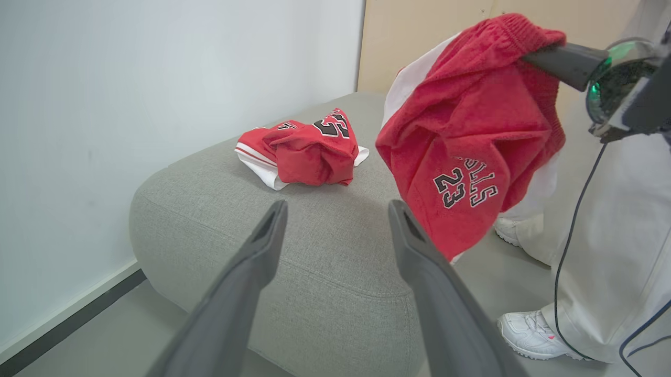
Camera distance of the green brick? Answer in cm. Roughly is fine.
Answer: no green brick in view
What's the camera depth reading for the spot at (220, 66)? Answer in cm. Roughly is fine.
Answer: roughly 66 centimeters
From this vantage point, how far off is the spot at (540, 64)? Answer in cm. Roughly is fine.
Answer: roughly 19 centimeters
Can you see the person?
Answer: yes
